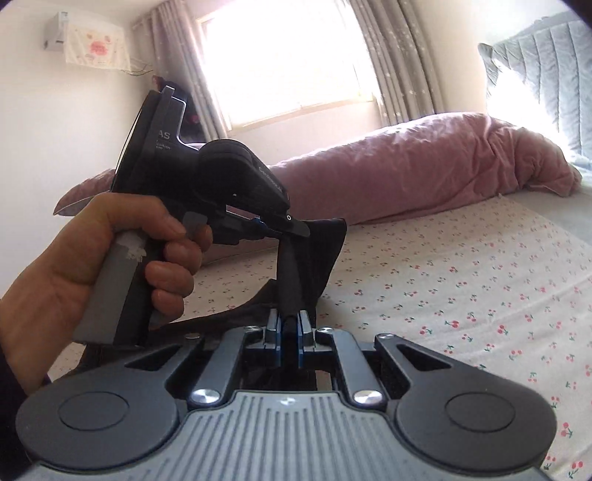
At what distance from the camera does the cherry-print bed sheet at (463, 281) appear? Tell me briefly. 35 cm or so.
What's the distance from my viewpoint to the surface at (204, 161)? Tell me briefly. 18 cm.
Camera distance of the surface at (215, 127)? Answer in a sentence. Its depth is about 231 cm.
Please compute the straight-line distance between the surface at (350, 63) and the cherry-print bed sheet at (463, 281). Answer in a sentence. I get 238 cm.
